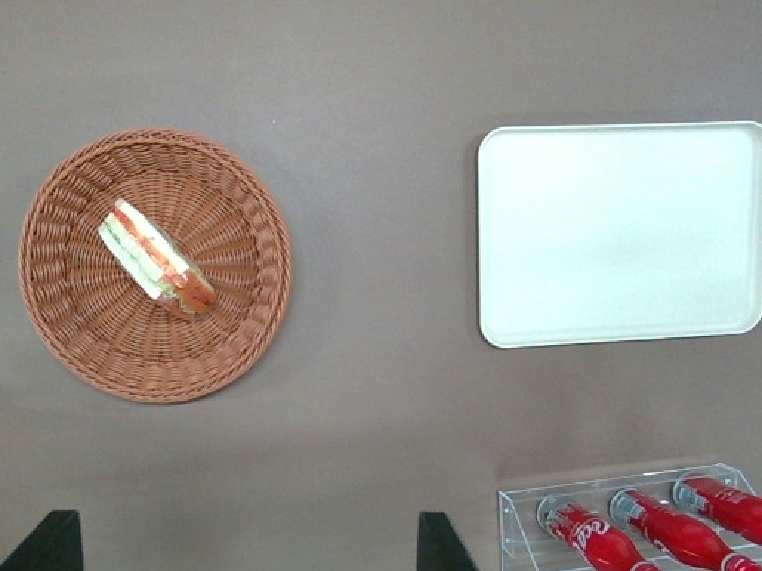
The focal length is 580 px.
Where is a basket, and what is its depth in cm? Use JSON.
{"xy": [71, 332], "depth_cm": 64.6}
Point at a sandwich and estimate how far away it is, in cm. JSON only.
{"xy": [156, 255], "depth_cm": 56.9}
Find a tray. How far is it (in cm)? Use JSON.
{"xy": [625, 232], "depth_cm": 71.2}
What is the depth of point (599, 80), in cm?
69.0
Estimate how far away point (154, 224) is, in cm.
59.3
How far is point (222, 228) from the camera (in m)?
0.661
